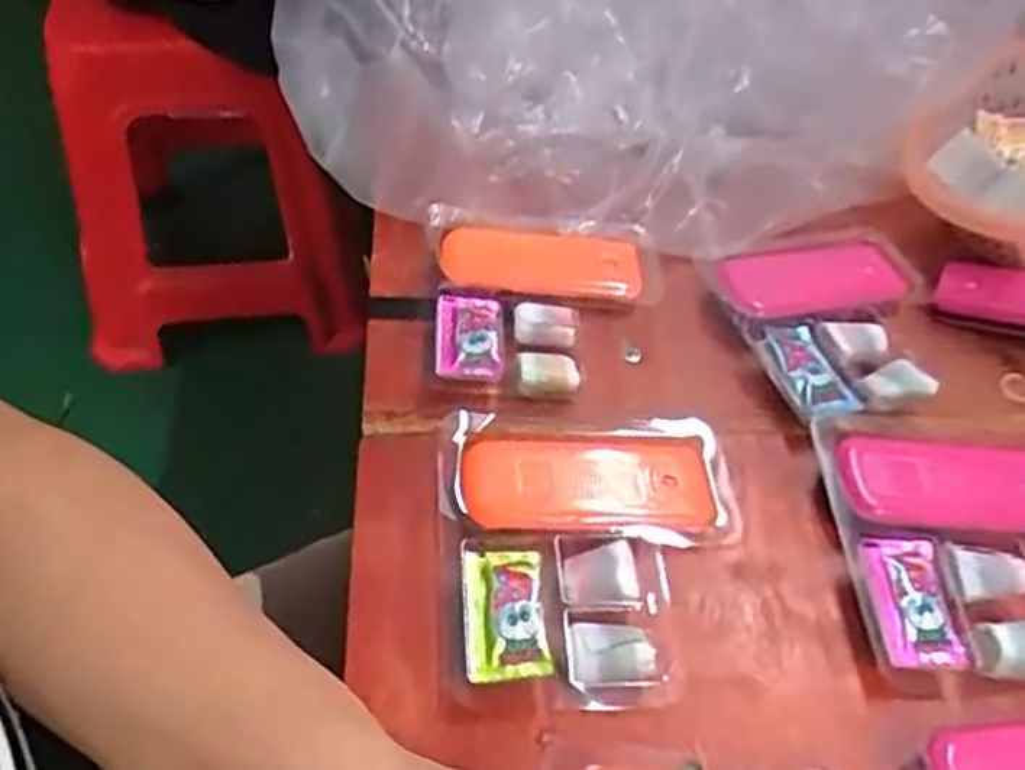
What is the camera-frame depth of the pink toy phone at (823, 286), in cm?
48.5
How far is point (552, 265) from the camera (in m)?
0.477
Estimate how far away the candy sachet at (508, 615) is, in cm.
34.6
